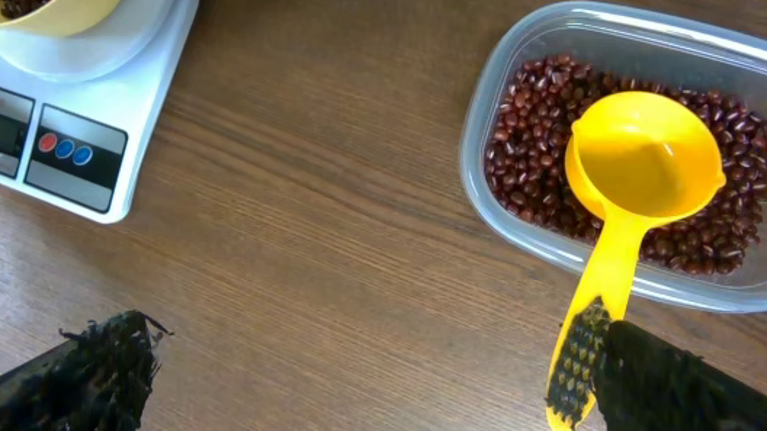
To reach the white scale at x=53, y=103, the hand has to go left.
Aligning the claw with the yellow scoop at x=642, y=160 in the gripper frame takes 13.0 cm to the right and 2.2 cm down.
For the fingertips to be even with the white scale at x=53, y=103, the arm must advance 22.5 cm.
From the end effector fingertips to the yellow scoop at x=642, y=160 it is 19.4 cm.
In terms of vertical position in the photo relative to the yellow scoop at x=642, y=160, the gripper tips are further down.
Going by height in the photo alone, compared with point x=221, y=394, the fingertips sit higher.
